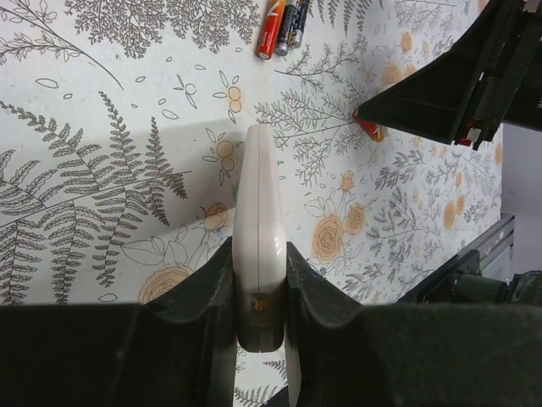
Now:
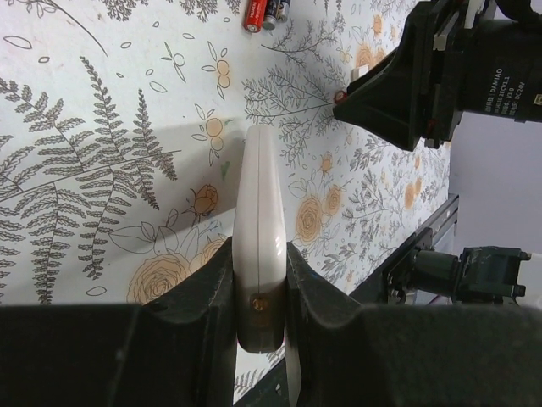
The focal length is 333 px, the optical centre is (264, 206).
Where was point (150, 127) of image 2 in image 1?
[161, 150]
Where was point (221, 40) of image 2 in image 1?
[233, 68]
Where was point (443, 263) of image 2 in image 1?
[489, 288]
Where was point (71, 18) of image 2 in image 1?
[92, 59]
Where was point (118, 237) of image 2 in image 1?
[129, 250]
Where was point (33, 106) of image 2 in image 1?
[57, 135]
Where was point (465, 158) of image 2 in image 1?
[521, 175]
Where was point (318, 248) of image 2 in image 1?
[339, 267]
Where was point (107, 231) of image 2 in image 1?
[120, 243]
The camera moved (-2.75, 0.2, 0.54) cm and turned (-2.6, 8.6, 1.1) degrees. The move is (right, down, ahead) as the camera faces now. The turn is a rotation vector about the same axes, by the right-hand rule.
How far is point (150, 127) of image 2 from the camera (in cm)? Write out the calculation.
In image 1: (161, 150)
Lens distortion: small
Without the rotation = (161, 150) rotated by (2.6, -8.6, -1.1) degrees = (101, 133)
Parallax in x = 101 - 150 = -49 px
Pixels from centre = 101 - 264 = -163 px
Depth = (focal length * move right - pixels from centre * move ahead) / parallax = (333 * (-2.75) - (-163) * 0.54) / (-49) = (-915.75 - (-88.02)) / (-49) = -827.73 / (-49) = 16.9 cm
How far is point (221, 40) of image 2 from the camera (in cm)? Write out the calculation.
In image 1: (233, 68)
Lens distortion: small
Without the rotation = (233, 68) rotated by (2.6, -8.6, -1.1) degrees = (177, 47)
Parallax in x = 177 - 221 = -44 px
Pixels from centre = 177 - 264 = -87 px
Depth = (focal length * move right - pixels from centre * move ahead) / parallax = (333 * (-2.75) - (-87) * 0.54) / (-44) = (-915.75 - (-46.98)) / (-44) = -868.77 / (-44) = 19.7 cm
